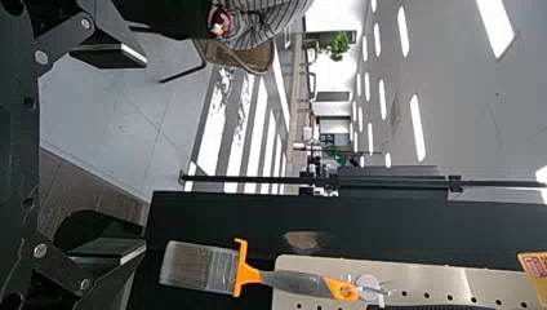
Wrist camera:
Q1. Which is further into the scene, point (203, 257) or point (138, 282)?
A1. Point (138, 282)

Q2. distance camera point (198, 277)
A2. Around 37.4 cm

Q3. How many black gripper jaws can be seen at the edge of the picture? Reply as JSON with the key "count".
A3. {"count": 2}

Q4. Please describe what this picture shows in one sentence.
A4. A sideways view of a bright room shows a paintbrush with an orange and grey handle by a pale perforated board, with a person in striped clothing and a woven chair behind.

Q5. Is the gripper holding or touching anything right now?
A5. No, the gripper's jaws are open and empty.

Q6. In this image, which is closer: point (226, 286) or point (44, 88)?
A6. Point (226, 286)

Q7. How much further away from here is point (262, 291) than the brush at (200, 266)?
A7. Around 9.4 cm

